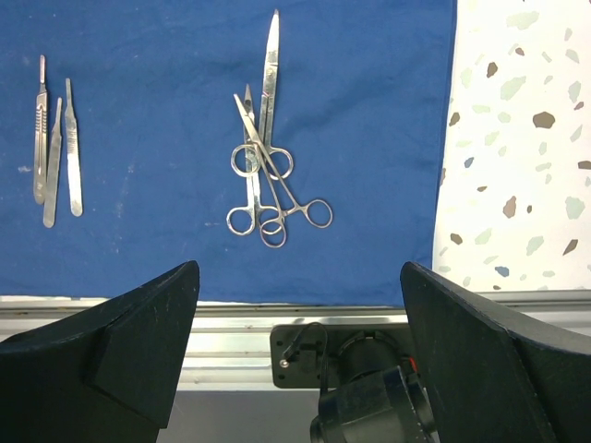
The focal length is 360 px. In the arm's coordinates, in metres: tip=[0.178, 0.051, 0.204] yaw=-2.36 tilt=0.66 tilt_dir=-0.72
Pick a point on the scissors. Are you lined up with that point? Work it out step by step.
Scissors: pixel (263, 156)
Spot straight below the gripper: (313, 201)
Error right in the image ≈ -0.044 m
Error up in the image ≈ 0.042 m
Image right, in the arm's axes = (cos(yaw), sin(yaw)) = (cos(-2.36), sin(-2.36)) = (-0.710, -0.704)
Image up, in the arm's axes = (-sin(yaw), cos(yaw)) = (0.704, -0.710)
Move = error right * image right + error up * image up = -0.044 * (-0.710, -0.704) + 0.042 * (0.704, -0.710) = (0.061, 0.001) m
New position = tip + move = (0.178, 0.051) + (0.061, 0.001) = (0.239, 0.052) m
Distance to move = sqrt(0.061^2 + 0.001^2) = 0.061 m
Lined up (within 0.02 m)? 0.061 >= 0.02, so no
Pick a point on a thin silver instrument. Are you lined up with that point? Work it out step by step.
Thin silver instrument: pixel (75, 182)
Spot straight below the gripper: (313, 201)
Error right in the image ≈ -0.224 m
Error up in the image ≈ 0.018 m
Image right, in the arm's axes = (cos(yaw), sin(yaw)) = (cos(-2.36), sin(-2.36)) = (-0.710, -0.704)
Image up, in the arm's axes = (-sin(yaw), cos(yaw)) = (0.704, -0.710)
Move = error right * image right + error up * image up = -0.224 * (-0.710, -0.704) + 0.018 * (0.704, -0.710) = (0.172, 0.145) m
New position = tip + move = (0.178, 0.051) + (0.172, 0.145) = (0.350, 0.196) m
Distance to move = sqrt(0.172^2 + 0.145^2) = 0.225 m
Lined up (within 0.02 m)? 0.225 >= 0.02, so no
